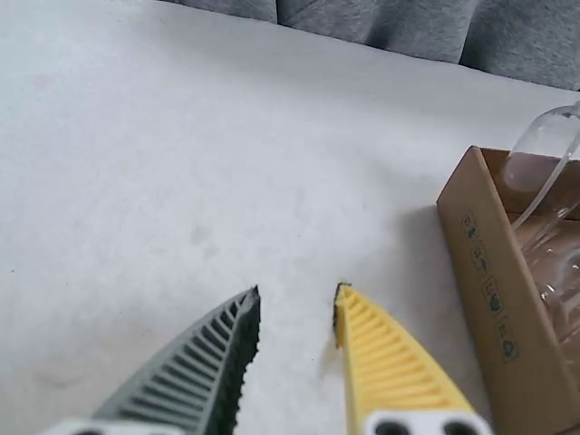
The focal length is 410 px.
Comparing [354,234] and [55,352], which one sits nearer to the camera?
[55,352]

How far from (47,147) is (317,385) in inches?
7.50

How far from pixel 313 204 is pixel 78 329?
136 millimetres

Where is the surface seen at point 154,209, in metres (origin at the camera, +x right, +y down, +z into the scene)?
(-0.069, -0.004, 0.218)

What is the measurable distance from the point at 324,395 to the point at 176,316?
0.248 feet

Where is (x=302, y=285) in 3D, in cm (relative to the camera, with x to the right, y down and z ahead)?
(0.9, 3.5, 21.1)

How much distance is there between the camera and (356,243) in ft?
0.76

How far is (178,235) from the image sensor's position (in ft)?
0.70

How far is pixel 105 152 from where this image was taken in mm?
233

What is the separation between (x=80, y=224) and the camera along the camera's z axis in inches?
8.08

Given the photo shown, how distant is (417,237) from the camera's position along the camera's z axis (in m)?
0.24

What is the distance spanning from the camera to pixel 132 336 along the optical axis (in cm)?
18.1

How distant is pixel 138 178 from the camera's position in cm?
22.7

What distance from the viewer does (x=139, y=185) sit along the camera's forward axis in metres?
0.23

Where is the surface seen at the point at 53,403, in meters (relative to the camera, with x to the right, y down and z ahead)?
(-0.090, 0.073, 0.161)

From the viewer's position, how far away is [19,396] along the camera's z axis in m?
0.16

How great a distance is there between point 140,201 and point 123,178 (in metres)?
0.02

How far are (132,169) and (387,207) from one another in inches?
5.96

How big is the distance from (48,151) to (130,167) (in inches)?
1.74
